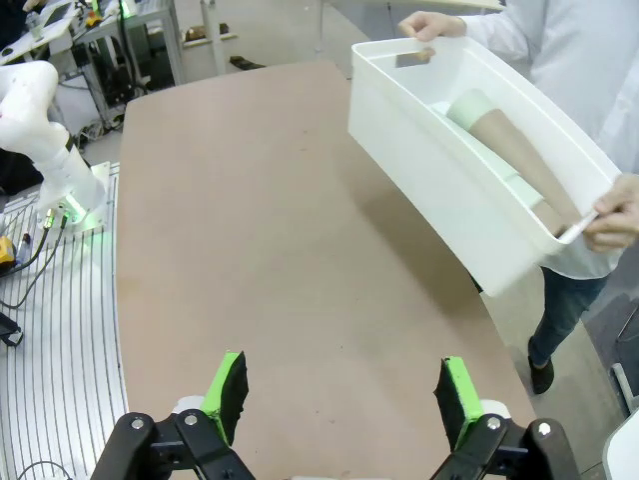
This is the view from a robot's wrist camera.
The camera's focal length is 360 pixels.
(1) Calculate the distance from the point at x=400, y=134 to the point at x=63, y=40.
A. 150 cm B. 458 cm C. 262 cm
Solution: C
(2) Work out how far the point at x=122, y=64 is from the camera's viewpoint.
A. 416 cm B. 222 cm
Solution: B
(3) How far from the camera would you say the point at x=140, y=293 is?
A. 102 cm B. 30 cm C. 56 cm
Solution: C
(4) Which is closer to where the photo was taken from, the point at x=400, y=134 or the point at x=63, y=40?
A. the point at x=400, y=134 B. the point at x=63, y=40
Solution: A
(5) Tell me the depth offset from the point at x=131, y=399 to the point at x=522, y=283.
A. 113 cm B. 208 cm C. 61 cm
Solution: A
